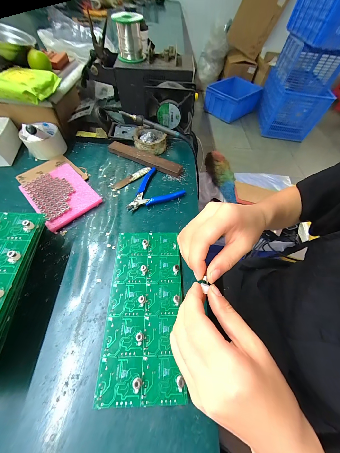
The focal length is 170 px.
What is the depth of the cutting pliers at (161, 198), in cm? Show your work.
Edge pixels: (156, 170), (127, 208)
True size across the view ≈ 10.7 cm
Size in the image = sqrt((156 - 127)^2 + (208 - 170)^2) = 48 px
Depth = focal length * true size / size in the image = 170 * 10.7 / 48 = 37.9 cm
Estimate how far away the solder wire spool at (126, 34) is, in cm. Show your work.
Edge pixels: (126, 11), (129, 63)
True size across the view ≈ 11.7 cm
Size in the image = sqrt((129 - 126)^2 + (63 - 11)^2) = 52 px
Depth = focal length * true size / size in the image = 170 * 11.7 / 52 = 38.2 cm
